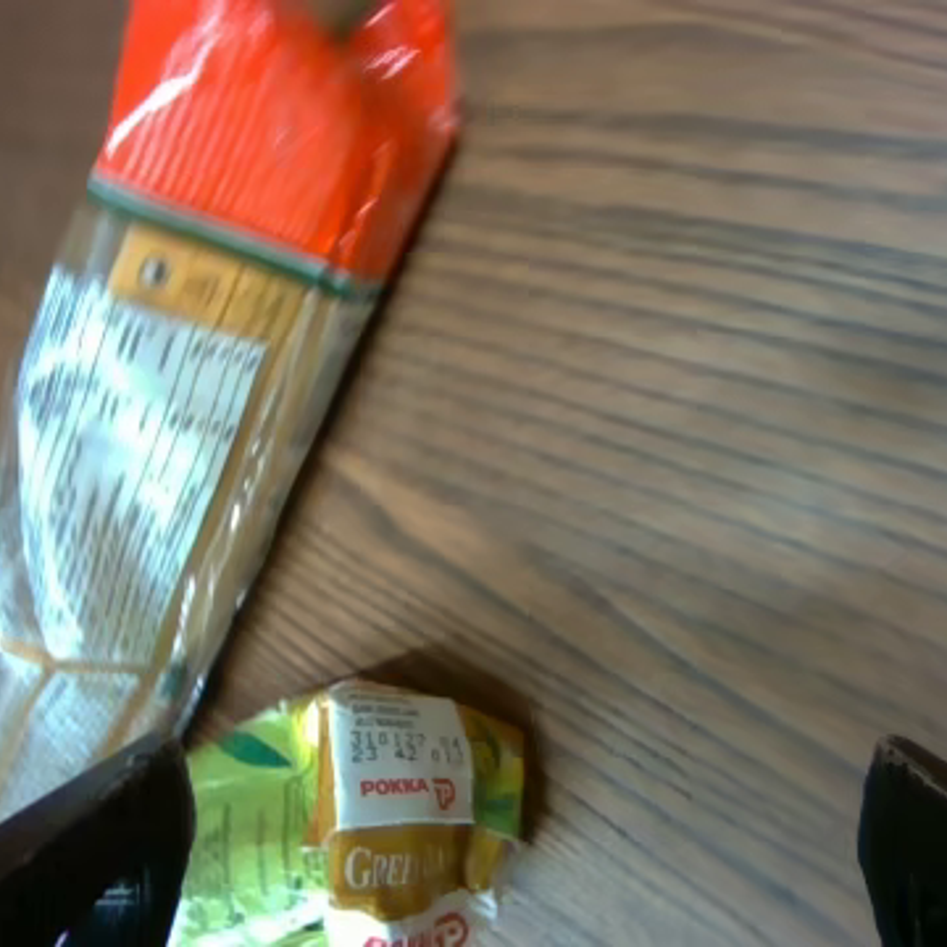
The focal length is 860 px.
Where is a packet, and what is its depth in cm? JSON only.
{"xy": [285, 122], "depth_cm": 16.2}
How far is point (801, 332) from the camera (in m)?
0.17
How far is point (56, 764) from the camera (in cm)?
19.8
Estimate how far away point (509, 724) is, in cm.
19.6
